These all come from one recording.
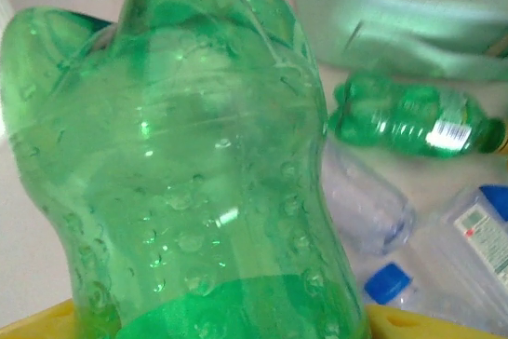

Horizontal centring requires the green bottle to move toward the left.
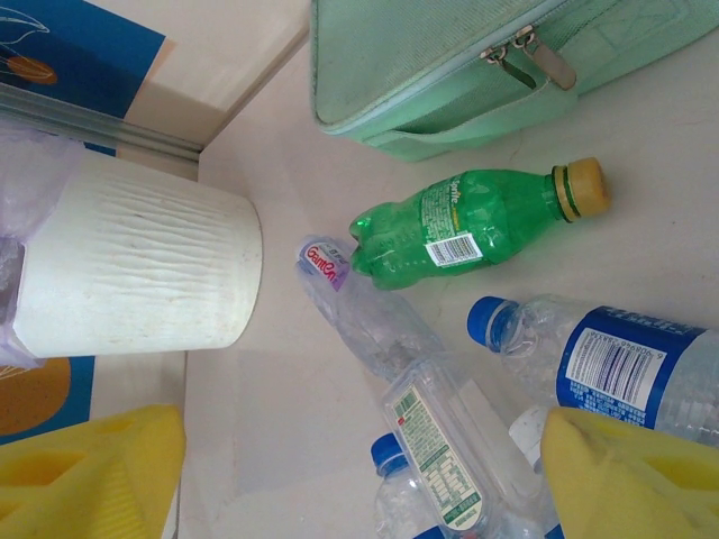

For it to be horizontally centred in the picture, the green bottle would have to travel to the left.
